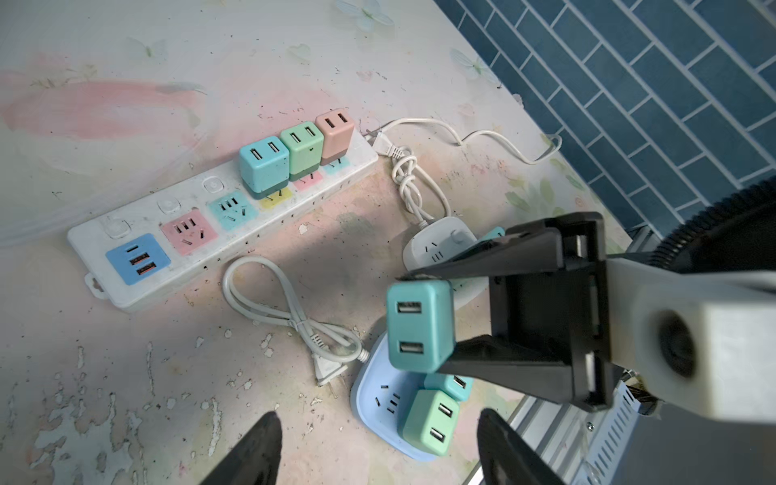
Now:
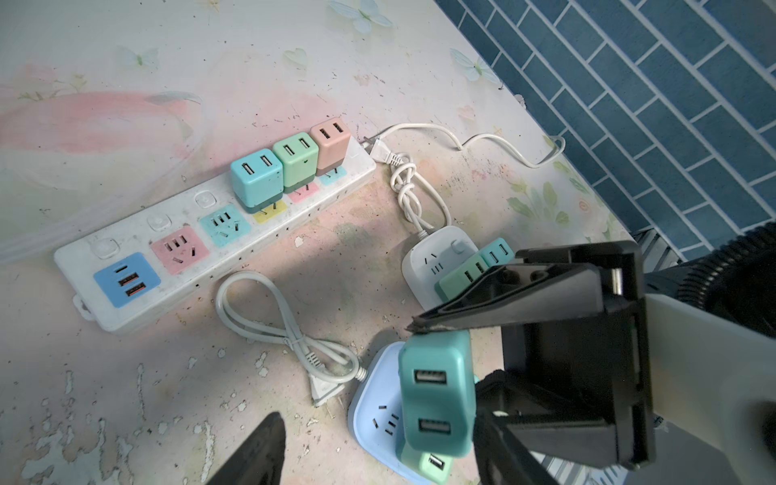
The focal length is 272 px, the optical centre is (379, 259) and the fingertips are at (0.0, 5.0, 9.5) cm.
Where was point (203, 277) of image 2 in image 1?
[211, 259]
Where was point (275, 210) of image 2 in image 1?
[281, 197]
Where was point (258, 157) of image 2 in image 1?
[265, 144]
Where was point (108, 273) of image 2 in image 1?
[120, 252]
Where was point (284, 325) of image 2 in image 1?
[289, 308]
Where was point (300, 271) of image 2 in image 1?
[304, 257]
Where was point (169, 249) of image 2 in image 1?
[178, 231]
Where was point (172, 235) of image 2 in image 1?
[181, 217]
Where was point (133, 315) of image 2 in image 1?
[144, 293]
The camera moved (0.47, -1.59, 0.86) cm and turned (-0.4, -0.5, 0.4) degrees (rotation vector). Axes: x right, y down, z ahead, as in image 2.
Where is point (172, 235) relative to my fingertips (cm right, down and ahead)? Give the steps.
Match in image 1: (181, 217)
Lens distortion: small, but non-square pixels can throw off triangulation
Depth ≈ 24.2 cm
Right of the camera = (x - centre x) * depth / focal length = (172 - 379) * 24.2 / 272 = -18.4 cm
Down from the camera = (y - centre y) * depth / focal length = (235 - 259) * 24.2 / 272 = -2.1 cm
From the fingertips = (right, down, depth) - fingertips = (-18.4, -2.1, 24.2) - (0.0, 5.0, 9.5) = (-18.4, -7.1, 14.7) cm
Between the fingers? no
